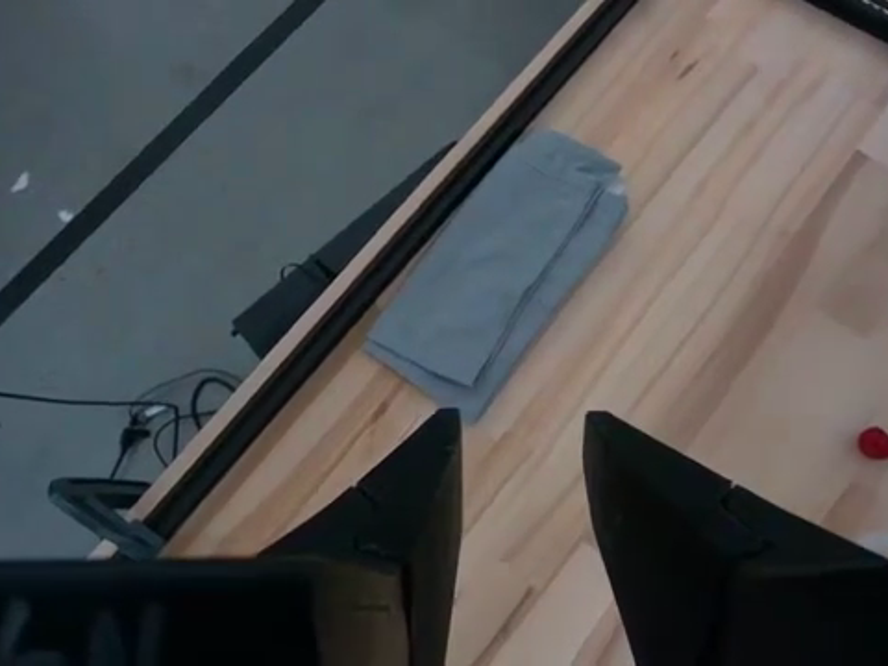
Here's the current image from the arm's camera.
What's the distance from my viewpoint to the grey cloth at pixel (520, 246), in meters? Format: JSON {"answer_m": 0.506}
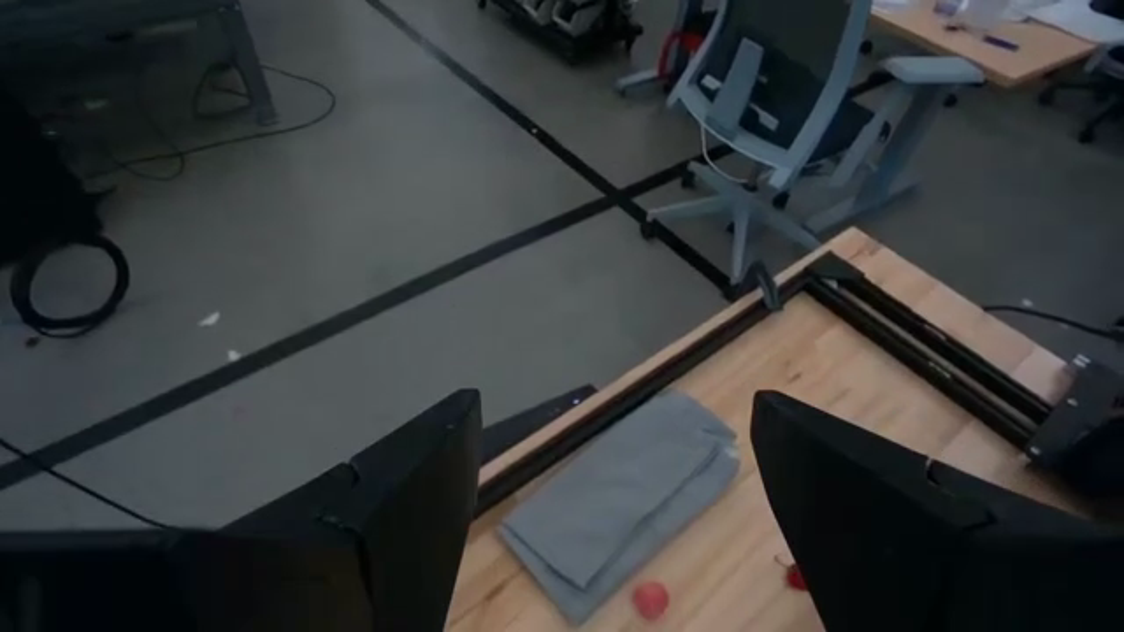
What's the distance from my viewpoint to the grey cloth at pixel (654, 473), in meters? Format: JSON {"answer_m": 0.577}
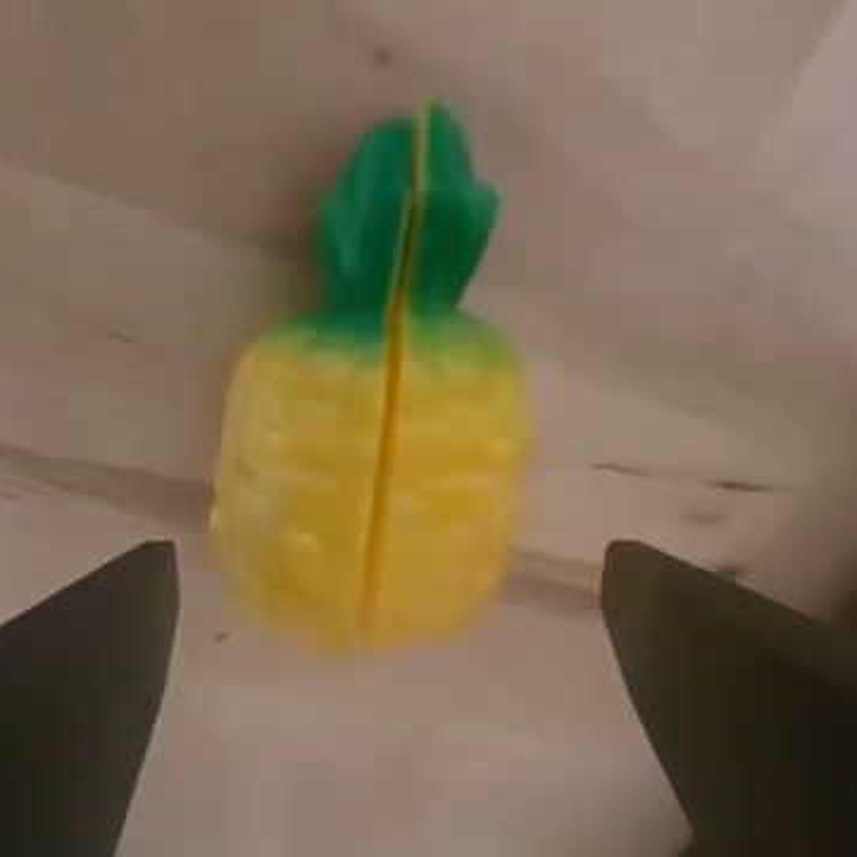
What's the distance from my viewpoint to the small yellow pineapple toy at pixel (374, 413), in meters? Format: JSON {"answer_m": 0.104}
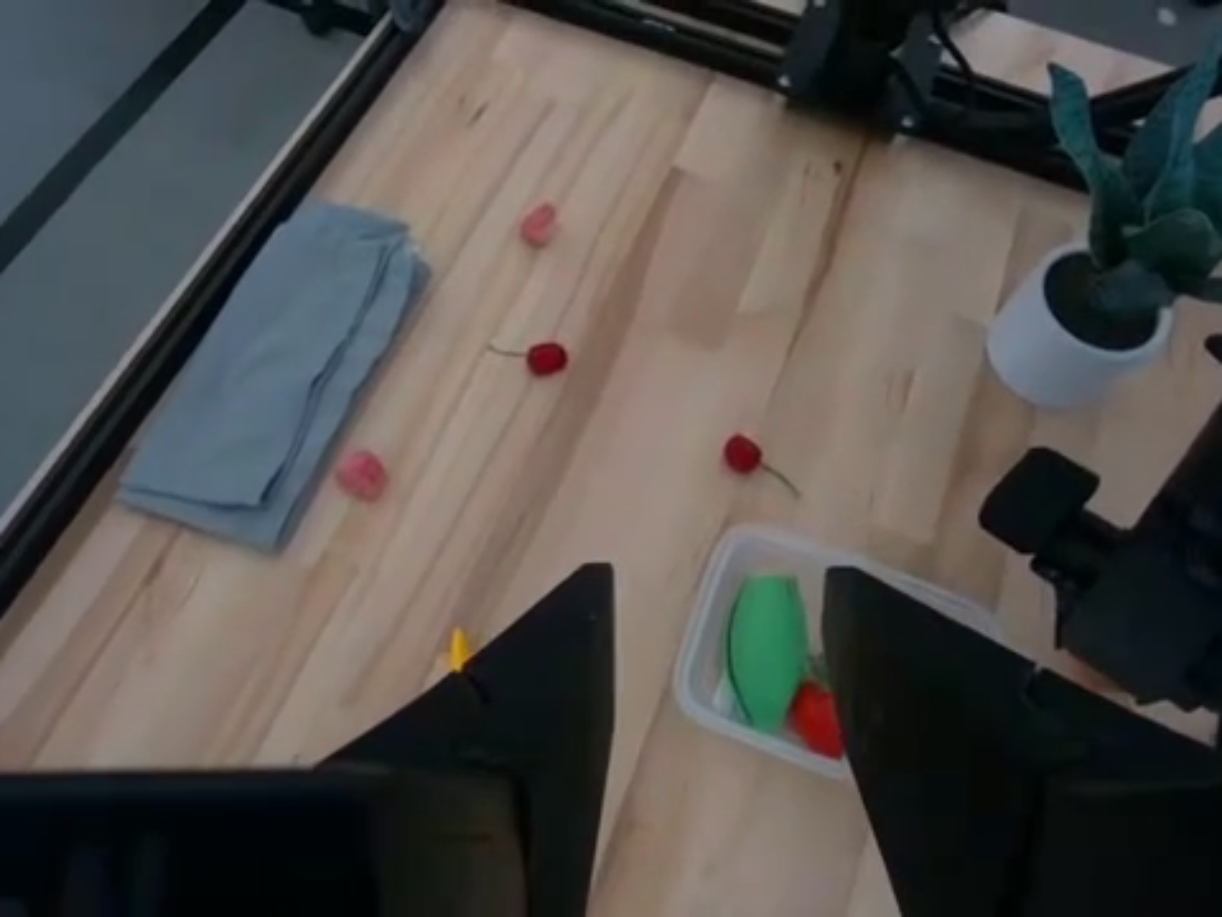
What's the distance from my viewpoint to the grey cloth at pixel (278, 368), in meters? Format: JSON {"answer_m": 0.556}
